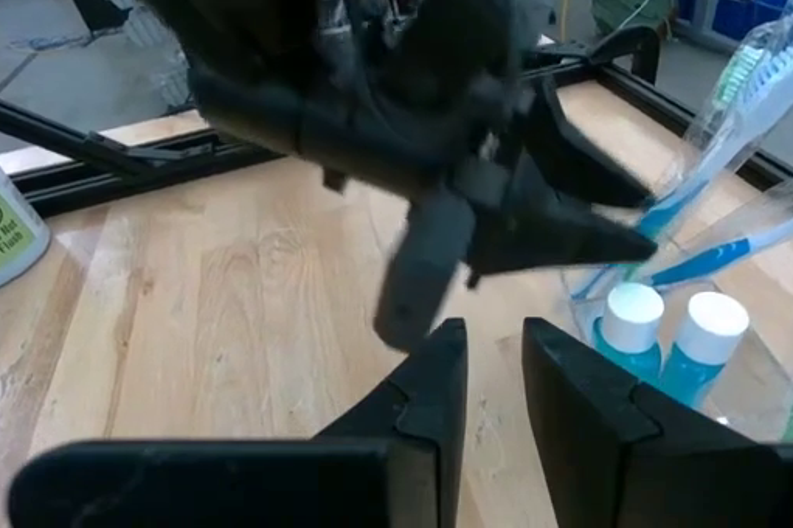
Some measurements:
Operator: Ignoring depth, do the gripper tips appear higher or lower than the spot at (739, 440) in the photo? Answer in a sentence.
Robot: The gripper tips are higher in the photo.
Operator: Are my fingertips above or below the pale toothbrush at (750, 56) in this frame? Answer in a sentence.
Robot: The fingertips appear below the pale toothbrush at (750, 56) in the frame.
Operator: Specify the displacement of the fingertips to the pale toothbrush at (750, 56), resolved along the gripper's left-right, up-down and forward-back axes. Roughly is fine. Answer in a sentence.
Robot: You'd move 10 cm right, 6 cm up and 9 cm forward.
